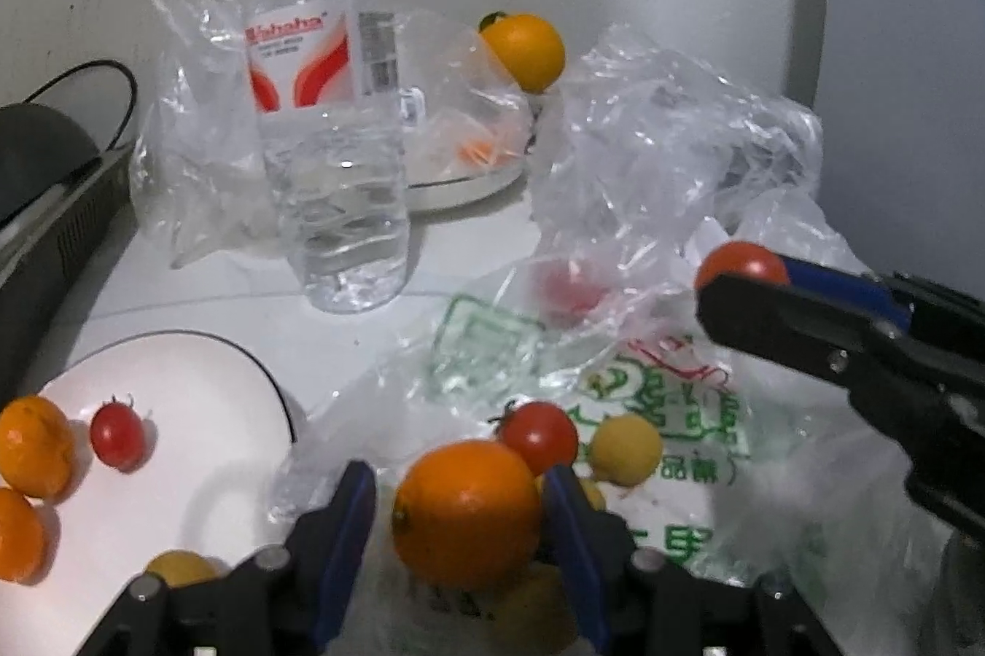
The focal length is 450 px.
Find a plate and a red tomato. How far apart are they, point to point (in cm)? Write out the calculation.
Plate: at (213, 410), depth ~ 16.0 cm
Red tomato: at (537, 431), depth ~ 14.1 cm
Gap in the image plane ~ 12.4 cm
Depth gap = 16.0 - 14.1 = 1.9 cm
Total distance = sqrt(gap in the image plane**2 + depth gap**2) = sqrt(12.4**2 + 1.9**2) = 12.5 cm
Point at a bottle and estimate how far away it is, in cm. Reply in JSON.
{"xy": [322, 55], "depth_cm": 13.7}
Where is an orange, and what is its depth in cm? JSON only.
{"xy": [468, 509], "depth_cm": 10.5}
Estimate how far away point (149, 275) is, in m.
0.278
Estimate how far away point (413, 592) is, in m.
0.125
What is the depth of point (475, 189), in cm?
28.3
